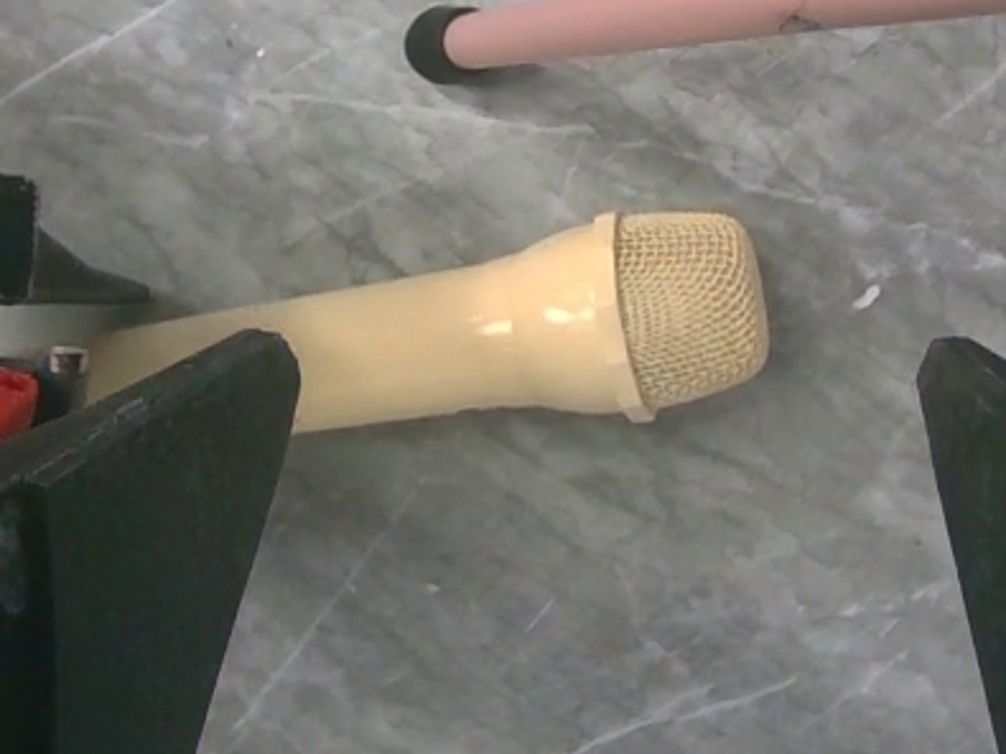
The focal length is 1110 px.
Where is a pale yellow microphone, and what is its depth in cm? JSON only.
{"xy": [602, 322], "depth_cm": 24.1}
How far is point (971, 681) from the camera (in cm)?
27.8
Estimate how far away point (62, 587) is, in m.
0.092
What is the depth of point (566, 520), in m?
0.289
